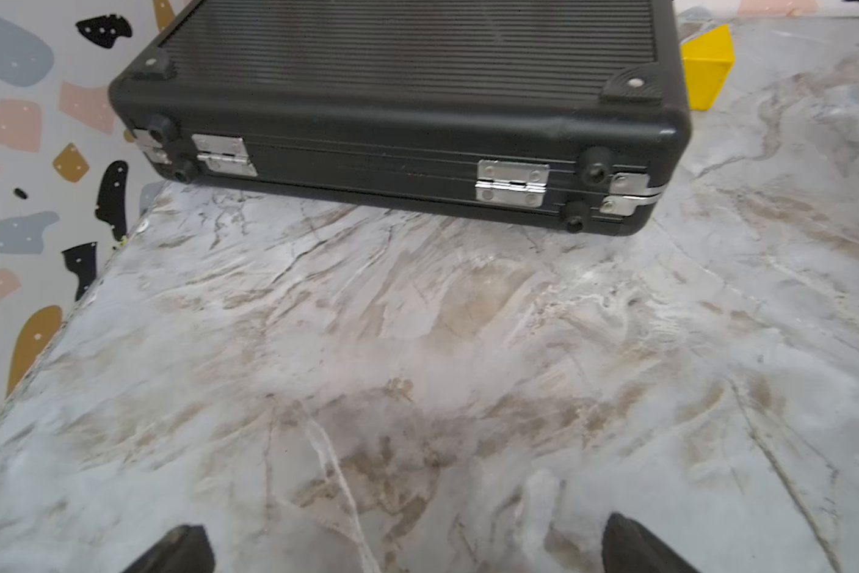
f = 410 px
**With respect to the gripper, is the black case at pixel column 444, row 72 located on the left or on the right?**
right

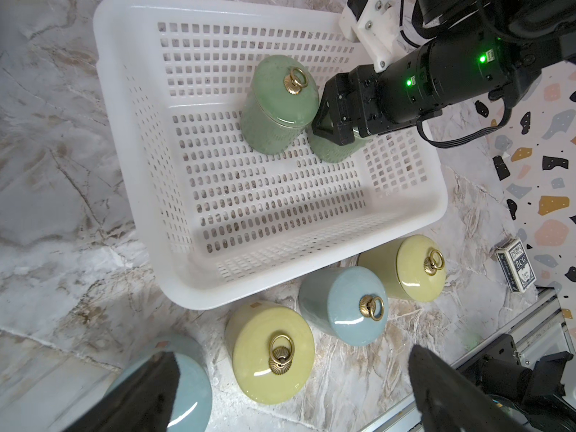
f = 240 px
**With respect to the gripper, is the white perforated basket at pixel column 243, row 218 located on the left or on the right?**
left

